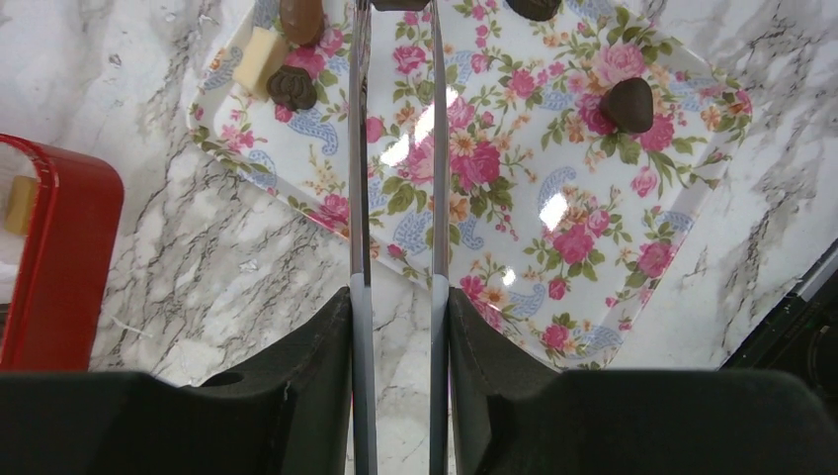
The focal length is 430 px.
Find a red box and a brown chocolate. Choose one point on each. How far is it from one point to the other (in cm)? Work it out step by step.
Red box: at (68, 247), depth ≈ 21.6 cm
Brown chocolate: at (627, 106), depth ≈ 25.6 cm
Gap in the image plane ≈ 31.5 cm
Depth gap = 25.6 - 21.6 = 4.0 cm
Straight-line distance = √(gap in the image plane² + depth gap²) = √(31.5² + 4.0²) = 31.8 cm
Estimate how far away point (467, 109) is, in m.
0.266
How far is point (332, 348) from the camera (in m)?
0.100
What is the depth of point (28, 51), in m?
0.248
